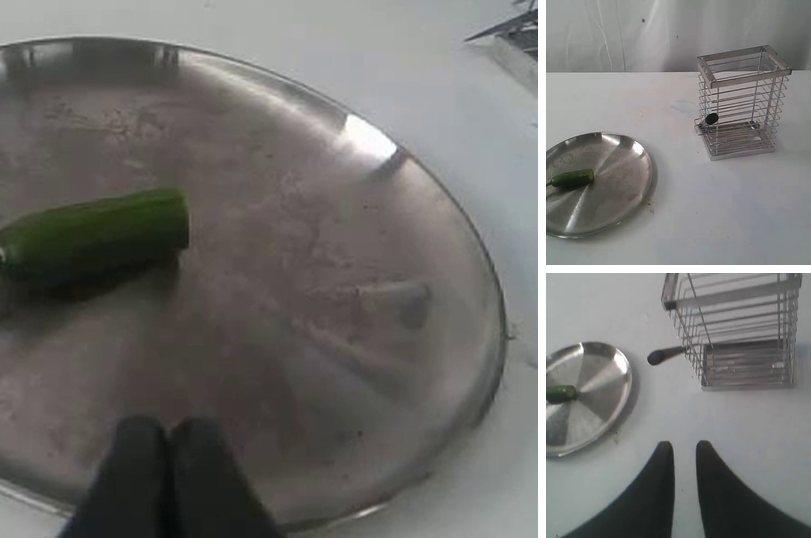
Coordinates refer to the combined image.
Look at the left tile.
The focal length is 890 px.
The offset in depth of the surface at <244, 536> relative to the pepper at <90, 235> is -8.7 inches.
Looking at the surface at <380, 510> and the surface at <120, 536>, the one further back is the surface at <380, 510>.
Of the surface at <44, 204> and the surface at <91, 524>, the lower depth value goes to the surface at <91, 524>.
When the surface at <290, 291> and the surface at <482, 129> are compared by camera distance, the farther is the surface at <482, 129>.
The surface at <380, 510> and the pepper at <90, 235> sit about 5.1 inches from each other.
